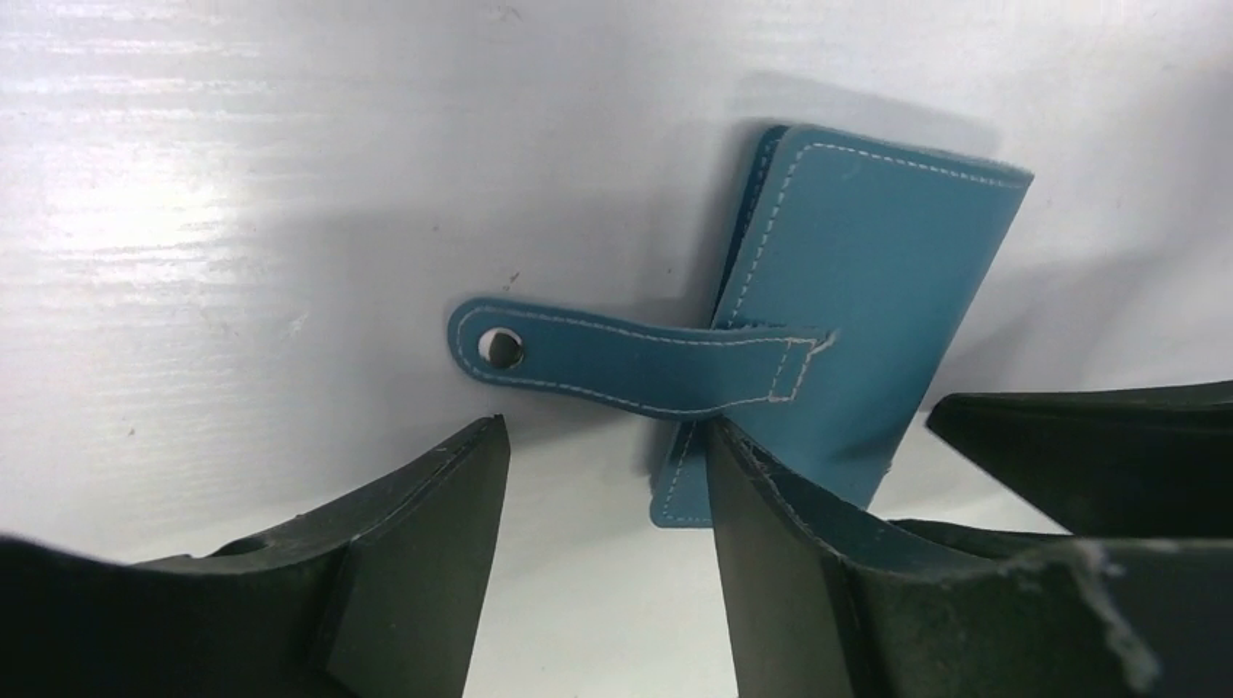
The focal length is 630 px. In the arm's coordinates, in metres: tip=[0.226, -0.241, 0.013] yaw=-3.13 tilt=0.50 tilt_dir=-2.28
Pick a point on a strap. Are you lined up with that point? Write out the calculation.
Strap: at (660, 371)
Where the gripper would land: (593, 403)
Gap right in the image ≈ 0.012 m
Gap up in the image ≈ 0.015 m
Image right, in the arm's axes = (cos(yaw), sin(yaw)) = (cos(-3.13), sin(-3.13)) = (-1.000, -0.012)
Image up, in the arm's axes = (-sin(yaw), cos(yaw)) = (0.012, -1.000)
Move = gap right × image right + gap up × image up = 0.012 × (-1.000, -0.012) + 0.015 × (0.012, -1.000) = (-0.012, -0.015) m
New position = tip + move = (0.226, -0.241) + (-0.012, -0.015) = (0.214, -0.256) m
Distance to move = √((-0.012)² + (-0.015)²) = 0.019 m
Lined up (within 0.02 m)? 0.019 < 0.02, so yes
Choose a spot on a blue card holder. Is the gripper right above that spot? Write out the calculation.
Blue card holder: at (871, 224)
Where the gripper would land: (593, 403)
Gap right in the image ≈ 0.060 m
Gap up in the image ≈ 0.045 m
Image right, in the arm's axes = (cos(yaw), sin(yaw)) = (cos(-3.13), sin(-3.13)) = (-1.000, -0.012)
Image up, in the arm's axes = (-sin(yaw), cos(yaw)) = (0.012, -1.000)
Move = gap right × image right + gap up × image up = 0.060 × (-1.000, -0.012) + 0.045 × (0.012, -1.000) = (-0.059, -0.046) m
New position = tip + move = (0.226, -0.241) + (-0.059, -0.046) = (0.167, -0.287) m
Distance to move = √((-0.059)² + (-0.046)²) = 0.075 m
Lined up (within 0.02 m)? 0.075 ≥ 0.02, so no
